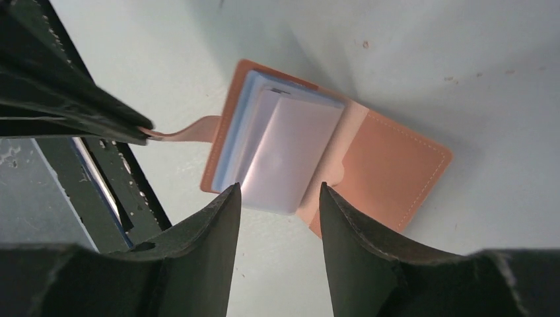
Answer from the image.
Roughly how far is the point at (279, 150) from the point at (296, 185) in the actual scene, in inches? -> ~1.4 in
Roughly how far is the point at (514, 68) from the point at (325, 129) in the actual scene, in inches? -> ~4.6 in
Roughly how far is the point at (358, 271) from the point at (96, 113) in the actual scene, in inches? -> ~5.3 in
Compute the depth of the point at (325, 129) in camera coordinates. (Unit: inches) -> ~7.8 in
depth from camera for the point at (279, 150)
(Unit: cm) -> ~19.6 cm
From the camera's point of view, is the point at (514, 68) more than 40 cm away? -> No
